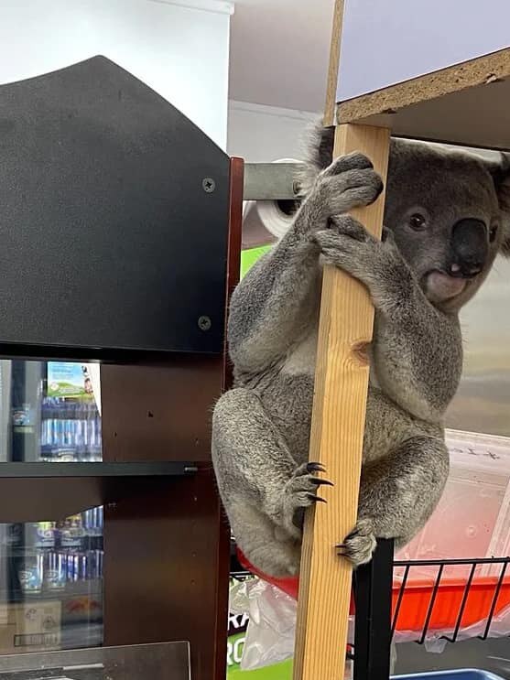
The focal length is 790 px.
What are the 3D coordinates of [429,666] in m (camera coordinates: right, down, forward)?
(0.31, 0.58, 1.41)

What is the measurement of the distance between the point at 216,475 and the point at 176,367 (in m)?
0.23

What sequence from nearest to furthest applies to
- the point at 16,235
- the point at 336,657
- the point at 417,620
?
1. the point at 336,657
2. the point at 16,235
3. the point at 417,620

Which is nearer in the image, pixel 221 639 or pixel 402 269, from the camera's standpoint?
pixel 402 269

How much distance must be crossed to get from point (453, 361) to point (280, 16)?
4.86 feet

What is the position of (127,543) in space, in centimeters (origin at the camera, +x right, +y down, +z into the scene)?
(-22, 35, 137)

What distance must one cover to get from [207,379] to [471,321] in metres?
1.05

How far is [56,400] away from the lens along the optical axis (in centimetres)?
247

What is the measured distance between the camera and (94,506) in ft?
4.62

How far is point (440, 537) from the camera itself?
4.50 feet

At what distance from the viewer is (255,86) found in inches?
102

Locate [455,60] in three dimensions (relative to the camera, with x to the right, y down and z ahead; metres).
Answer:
(0.15, -0.21, 0.58)

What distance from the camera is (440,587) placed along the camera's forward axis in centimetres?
112

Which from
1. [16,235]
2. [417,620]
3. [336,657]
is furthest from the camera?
[417,620]

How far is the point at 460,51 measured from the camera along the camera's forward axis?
0.58 m

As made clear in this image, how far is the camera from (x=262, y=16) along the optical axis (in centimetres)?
214

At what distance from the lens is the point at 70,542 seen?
2488mm

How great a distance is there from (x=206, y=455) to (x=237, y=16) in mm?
1514

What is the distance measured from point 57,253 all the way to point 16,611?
1.71m

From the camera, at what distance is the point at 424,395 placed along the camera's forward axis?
906 mm

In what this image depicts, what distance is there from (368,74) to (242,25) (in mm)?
1681

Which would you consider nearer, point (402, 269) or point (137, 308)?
point (402, 269)

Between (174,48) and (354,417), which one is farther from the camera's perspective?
(174,48)
